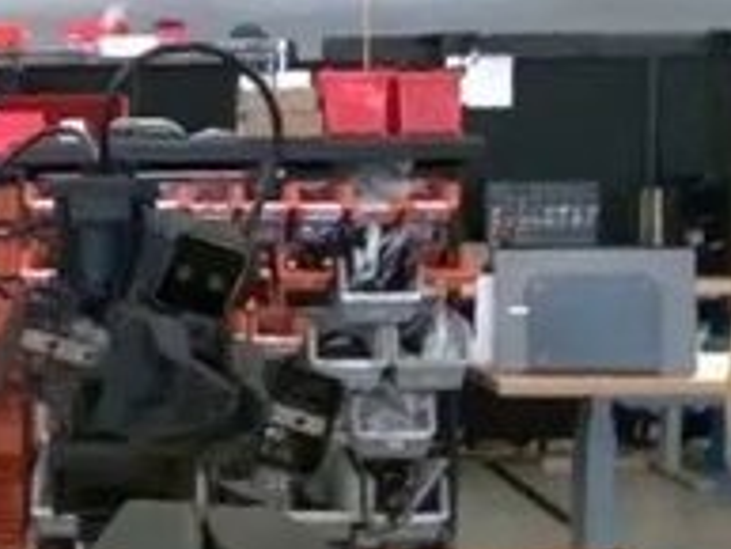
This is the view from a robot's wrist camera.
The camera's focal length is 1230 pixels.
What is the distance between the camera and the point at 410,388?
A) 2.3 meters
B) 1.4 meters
A
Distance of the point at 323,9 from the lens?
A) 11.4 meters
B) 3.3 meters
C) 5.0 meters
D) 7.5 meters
C
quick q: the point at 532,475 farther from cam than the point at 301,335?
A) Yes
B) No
A
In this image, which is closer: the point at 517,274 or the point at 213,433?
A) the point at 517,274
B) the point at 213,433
B
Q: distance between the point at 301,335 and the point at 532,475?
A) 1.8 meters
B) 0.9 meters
A
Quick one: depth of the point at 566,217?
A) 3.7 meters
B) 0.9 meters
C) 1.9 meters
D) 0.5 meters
A
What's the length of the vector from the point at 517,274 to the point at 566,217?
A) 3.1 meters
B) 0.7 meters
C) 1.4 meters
C
